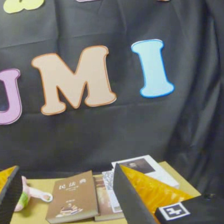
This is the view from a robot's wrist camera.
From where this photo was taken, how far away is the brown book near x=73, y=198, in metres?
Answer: Roughly 0.548 metres.
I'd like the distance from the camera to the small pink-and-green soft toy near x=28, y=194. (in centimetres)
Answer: About 54.2 centimetres from the camera.
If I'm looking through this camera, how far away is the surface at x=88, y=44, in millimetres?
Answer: The camera is 867 millimetres from the surface at x=88, y=44.
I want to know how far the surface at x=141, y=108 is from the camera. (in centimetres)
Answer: I'd estimate 90.2 centimetres.
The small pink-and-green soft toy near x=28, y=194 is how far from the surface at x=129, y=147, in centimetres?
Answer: About 54.2 centimetres.
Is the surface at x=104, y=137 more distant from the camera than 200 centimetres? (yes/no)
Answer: no
